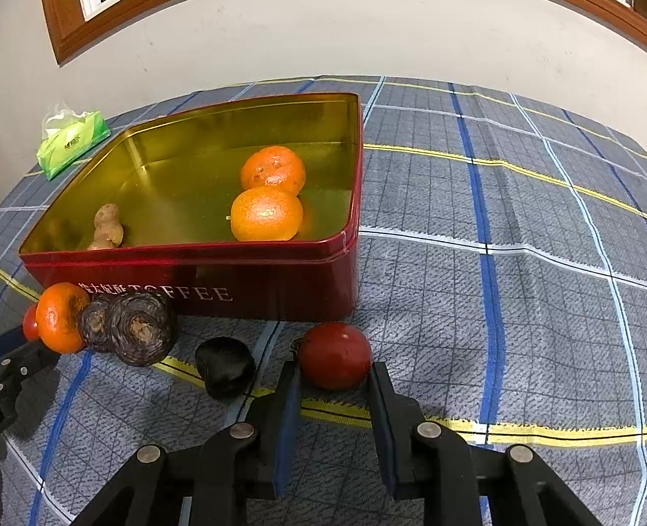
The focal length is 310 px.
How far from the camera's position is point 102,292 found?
145mm

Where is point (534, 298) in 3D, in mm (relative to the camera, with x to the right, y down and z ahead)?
(114, 17, 140)

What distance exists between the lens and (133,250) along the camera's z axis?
0.395 feet

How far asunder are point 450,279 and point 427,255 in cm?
2.0

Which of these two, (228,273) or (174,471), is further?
(228,273)

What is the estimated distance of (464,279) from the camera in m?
0.155

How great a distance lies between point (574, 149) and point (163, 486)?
1.469ft

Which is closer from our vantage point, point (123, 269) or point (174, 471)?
point (174, 471)

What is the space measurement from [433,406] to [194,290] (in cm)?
11.7

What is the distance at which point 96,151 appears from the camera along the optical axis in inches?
15.09

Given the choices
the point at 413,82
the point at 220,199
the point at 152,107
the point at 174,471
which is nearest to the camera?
the point at 174,471

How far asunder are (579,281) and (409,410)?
151mm

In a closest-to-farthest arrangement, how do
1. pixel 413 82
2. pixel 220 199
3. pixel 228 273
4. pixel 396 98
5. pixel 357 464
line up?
pixel 357 464 → pixel 228 273 → pixel 220 199 → pixel 396 98 → pixel 413 82

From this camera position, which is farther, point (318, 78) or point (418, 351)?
point (318, 78)

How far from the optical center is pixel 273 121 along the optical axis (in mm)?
248

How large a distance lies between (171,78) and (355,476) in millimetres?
801

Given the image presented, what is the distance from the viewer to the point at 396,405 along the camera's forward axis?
0.086 metres

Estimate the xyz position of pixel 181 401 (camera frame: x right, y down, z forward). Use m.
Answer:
(-0.066, 0.062, 0.123)

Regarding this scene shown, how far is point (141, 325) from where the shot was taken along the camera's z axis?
12.6 cm

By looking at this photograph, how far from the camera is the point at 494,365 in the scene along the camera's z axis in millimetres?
119

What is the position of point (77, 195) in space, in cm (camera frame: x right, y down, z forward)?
(-21.2, -6.4, 20.3)

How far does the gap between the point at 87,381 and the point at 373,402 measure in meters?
0.156

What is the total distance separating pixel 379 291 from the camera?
0.506ft
